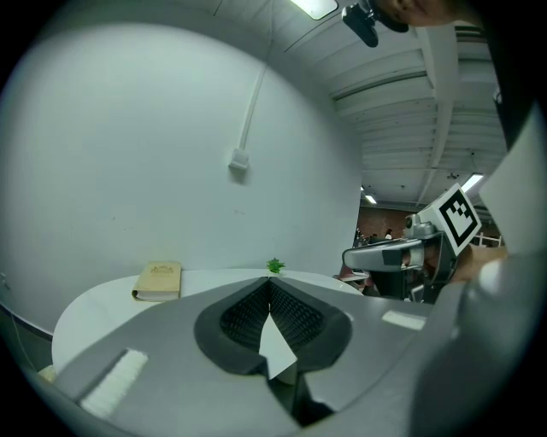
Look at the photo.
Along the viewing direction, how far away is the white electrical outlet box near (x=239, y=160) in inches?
Around 23 in.
